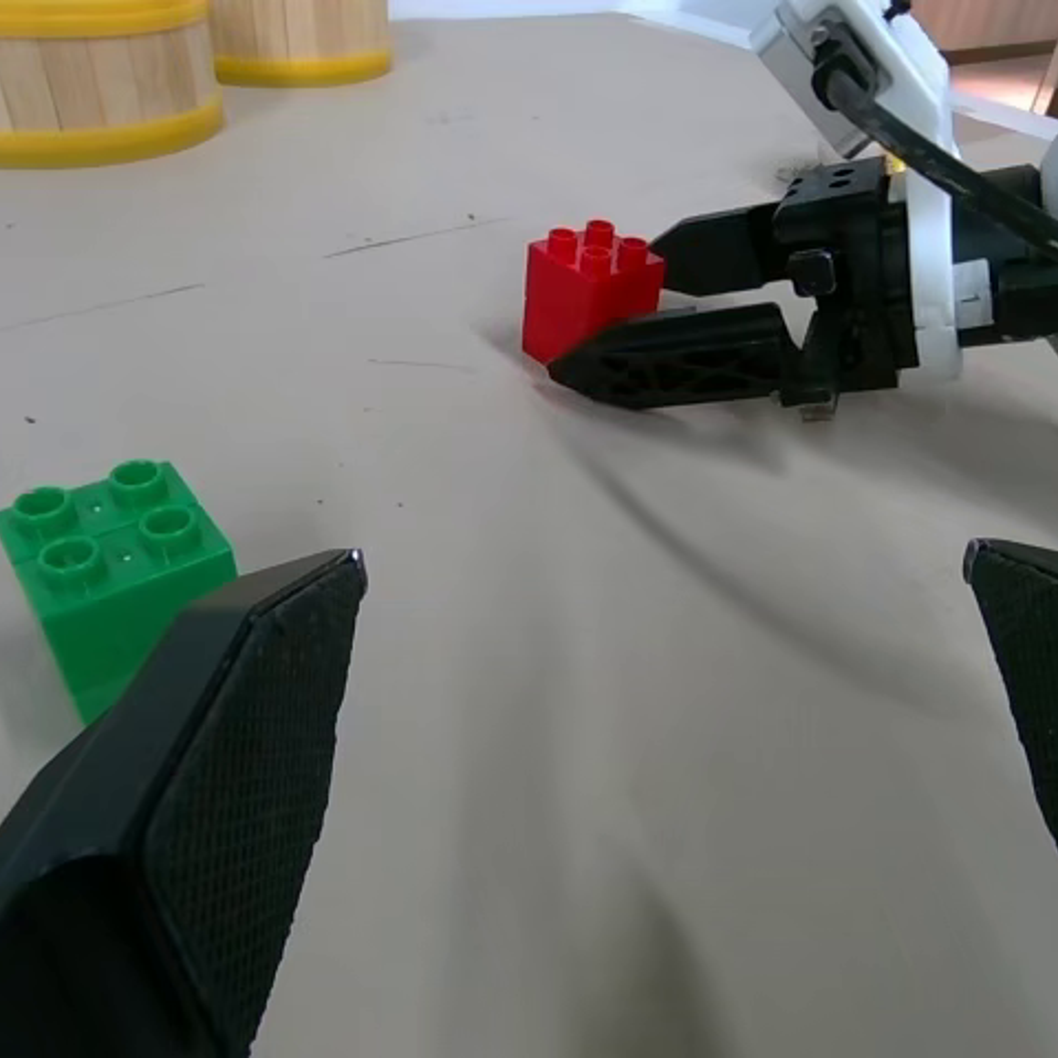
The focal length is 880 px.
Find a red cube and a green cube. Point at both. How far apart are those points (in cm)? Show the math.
Red cube: at (589, 276), depth ≈ 24.9 cm
Green cube: at (115, 552), depth ≈ 15.2 cm
Gap in the image plane ≈ 11.2 cm
Depth gap = 24.9 - 15.2 = 9.7 cm
Distance = √(gap in the image plane² + depth gap²) = √(11.2² + 9.7²) = 14.8 cm
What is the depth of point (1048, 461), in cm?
27.4
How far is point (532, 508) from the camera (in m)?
0.23
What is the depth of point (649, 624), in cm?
20.2
